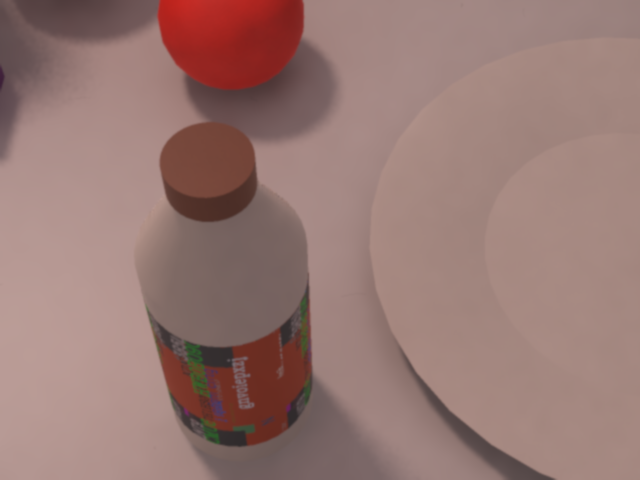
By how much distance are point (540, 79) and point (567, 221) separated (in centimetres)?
8.1

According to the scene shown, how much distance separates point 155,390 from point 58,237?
3.77 inches

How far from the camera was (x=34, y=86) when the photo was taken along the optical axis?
1.971 feet

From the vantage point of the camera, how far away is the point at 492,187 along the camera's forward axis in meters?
0.554

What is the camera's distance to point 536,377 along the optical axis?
1.622 feet

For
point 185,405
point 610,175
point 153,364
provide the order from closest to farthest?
point 185,405, point 153,364, point 610,175

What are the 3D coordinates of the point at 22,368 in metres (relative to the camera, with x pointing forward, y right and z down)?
(0.509, -0.131, 0.056)

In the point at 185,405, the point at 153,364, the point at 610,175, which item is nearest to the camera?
the point at 185,405

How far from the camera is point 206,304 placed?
38.5 cm

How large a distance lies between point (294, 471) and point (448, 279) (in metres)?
0.111

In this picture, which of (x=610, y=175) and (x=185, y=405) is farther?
(x=610, y=175)

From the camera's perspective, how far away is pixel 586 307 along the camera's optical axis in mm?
518

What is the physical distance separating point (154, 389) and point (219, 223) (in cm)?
15.5

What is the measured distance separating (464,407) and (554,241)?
103 millimetres

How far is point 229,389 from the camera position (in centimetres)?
42.8

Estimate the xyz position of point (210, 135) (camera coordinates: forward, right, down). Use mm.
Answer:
(368, -35, -33)

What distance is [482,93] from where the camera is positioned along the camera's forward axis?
0.576 m

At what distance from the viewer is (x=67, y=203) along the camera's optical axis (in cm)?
55.9

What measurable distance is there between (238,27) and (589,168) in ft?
0.596

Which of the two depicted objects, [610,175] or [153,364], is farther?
[610,175]

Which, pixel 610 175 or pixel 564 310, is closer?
pixel 564 310

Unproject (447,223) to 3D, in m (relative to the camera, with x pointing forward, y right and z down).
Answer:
(0.538, 0.059, -0.008)

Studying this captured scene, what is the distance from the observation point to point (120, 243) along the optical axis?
0.545 metres
